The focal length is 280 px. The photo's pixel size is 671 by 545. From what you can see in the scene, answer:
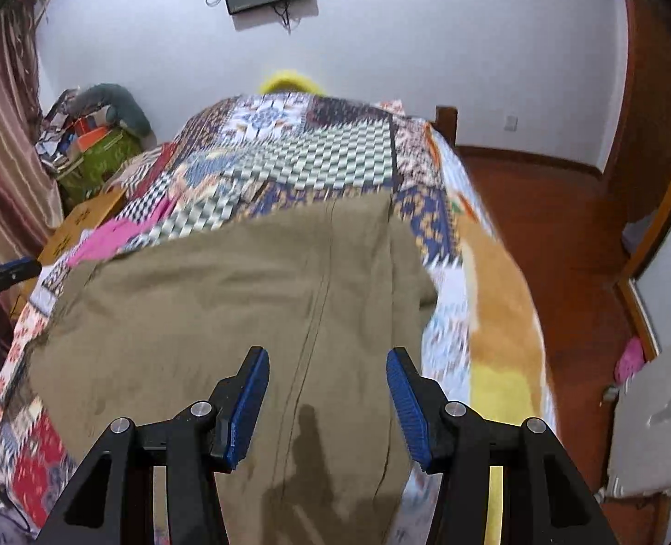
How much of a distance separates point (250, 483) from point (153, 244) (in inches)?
11.17

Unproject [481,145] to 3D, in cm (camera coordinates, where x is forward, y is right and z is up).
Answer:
(142.1, 87.5, 76.7)

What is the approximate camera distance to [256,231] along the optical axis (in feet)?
0.968

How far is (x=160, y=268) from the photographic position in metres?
0.259

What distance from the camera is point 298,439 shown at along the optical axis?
16.4 cm

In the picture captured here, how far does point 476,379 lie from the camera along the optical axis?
0.638 feet

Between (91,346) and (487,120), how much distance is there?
1822 millimetres

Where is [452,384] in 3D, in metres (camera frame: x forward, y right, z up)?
(0.187, 0.088, -0.082)

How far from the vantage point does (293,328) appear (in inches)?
8.88

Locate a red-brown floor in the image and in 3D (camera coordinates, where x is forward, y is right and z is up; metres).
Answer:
(551,238), at (1.020, 0.988, 0.166)

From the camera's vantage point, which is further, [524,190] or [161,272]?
[524,190]

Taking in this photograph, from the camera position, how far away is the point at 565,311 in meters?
0.790

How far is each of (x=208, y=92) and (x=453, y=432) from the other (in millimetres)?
1720

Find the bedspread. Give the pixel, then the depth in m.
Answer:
(288, 155), 0.487 m

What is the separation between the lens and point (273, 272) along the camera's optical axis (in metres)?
0.256

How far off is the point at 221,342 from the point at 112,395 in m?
0.101

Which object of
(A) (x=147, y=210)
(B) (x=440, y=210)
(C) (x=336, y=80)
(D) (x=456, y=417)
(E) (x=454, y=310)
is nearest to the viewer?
(D) (x=456, y=417)

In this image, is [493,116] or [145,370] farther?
[493,116]

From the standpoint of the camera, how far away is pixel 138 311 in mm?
212
